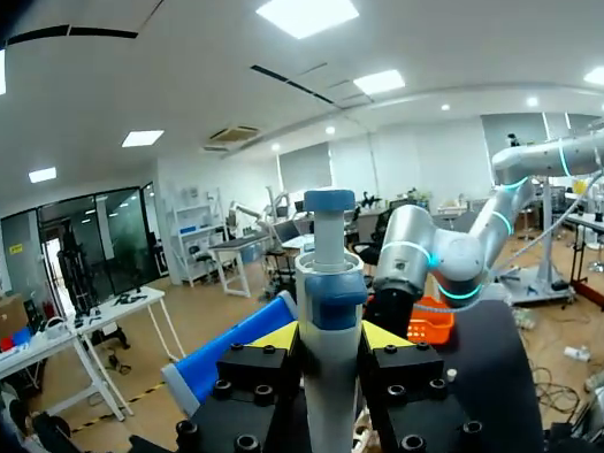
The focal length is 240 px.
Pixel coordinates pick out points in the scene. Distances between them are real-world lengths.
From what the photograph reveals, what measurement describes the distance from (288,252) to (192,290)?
8.610 feet

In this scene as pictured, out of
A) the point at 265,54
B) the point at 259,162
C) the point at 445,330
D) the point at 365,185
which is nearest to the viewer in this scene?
the point at 445,330

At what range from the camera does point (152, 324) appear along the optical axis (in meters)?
2.682

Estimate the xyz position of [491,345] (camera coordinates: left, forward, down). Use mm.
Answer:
(-502, 450, 324)

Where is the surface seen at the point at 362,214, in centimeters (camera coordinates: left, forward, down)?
(-106.7, 419.3, -21.4)

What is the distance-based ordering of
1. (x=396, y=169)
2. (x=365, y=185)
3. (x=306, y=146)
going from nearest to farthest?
(x=396, y=169), (x=365, y=185), (x=306, y=146)

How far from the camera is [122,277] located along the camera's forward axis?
4405 mm

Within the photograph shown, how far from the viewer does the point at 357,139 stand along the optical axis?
529.7 centimetres

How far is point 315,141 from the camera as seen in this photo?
5628 mm

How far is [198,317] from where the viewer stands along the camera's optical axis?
2797 millimetres

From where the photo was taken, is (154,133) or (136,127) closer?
(136,127)

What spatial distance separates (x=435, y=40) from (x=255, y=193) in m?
5.398

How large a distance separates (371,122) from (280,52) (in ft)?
10.146

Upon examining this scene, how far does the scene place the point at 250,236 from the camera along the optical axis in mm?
3855

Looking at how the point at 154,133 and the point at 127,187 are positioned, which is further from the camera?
the point at 127,187

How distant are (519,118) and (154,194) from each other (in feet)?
26.379

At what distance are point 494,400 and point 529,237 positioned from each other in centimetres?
446.3

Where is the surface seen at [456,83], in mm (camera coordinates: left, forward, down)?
(-2202, 2614, -2166)

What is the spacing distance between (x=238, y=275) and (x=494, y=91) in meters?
5.403

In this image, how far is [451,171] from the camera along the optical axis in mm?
4406

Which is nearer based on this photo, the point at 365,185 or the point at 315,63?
the point at 315,63

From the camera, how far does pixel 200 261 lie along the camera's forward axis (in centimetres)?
456.0

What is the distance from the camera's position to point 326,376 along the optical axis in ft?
0.290
